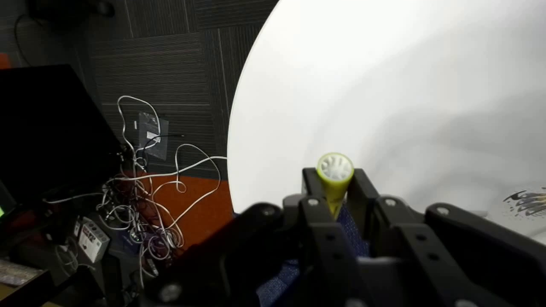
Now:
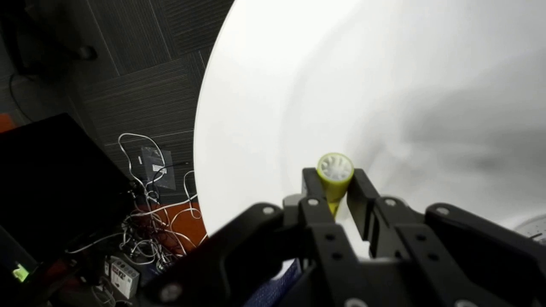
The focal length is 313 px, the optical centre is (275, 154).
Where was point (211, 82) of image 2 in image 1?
[270, 33]
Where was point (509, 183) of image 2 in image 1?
[502, 153]
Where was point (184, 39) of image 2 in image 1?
[207, 14]
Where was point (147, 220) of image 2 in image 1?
[130, 186]
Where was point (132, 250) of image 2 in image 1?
[108, 213]
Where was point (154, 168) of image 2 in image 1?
[148, 135]
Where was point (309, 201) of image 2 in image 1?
on the gripper
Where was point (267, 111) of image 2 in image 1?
[314, 66]
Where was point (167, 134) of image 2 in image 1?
[169, 104]
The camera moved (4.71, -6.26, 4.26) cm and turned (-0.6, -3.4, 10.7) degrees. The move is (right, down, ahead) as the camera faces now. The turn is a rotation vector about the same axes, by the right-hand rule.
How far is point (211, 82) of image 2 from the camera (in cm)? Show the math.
Match in image 1: (270, 33)
Lens distortion: small
Corrected for the turn = (270, 33) rotated by (0.6, 3.4, -10.7) degrees = (266, 31)
Parallax in x = 266 - 211 = 55 px
Pixels from centre = 266 - 275 = -9 px
Depth = (focal length * move right - pixels from centre * move ahead) / parallax = (313 * 4.71 - (-9) * 4.26) / 55 = (1474.23 - (-38.34)) / 55 = 1512.57 / 55 = 27.5 cm
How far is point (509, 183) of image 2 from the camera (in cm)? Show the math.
Match in image 1: (502, 153)
Lens distortion: small
Corrected for the turn = (502, 153) rotated by (0.6, 3.4, -10.7) degrees = (527, 104)
Parallax in y = 104 - 183 = -79 px
Pixels from centre = 104 - 154 = -50 px
Depth = (focal length * move down - pixels from centre * move ahead) / parallax = (313 * (-6.26) - (-50) * 4.26) / (-79) = (-1959.38 - (-213)) / (-79) = -1746.38 / (-79) = 22.1 cm
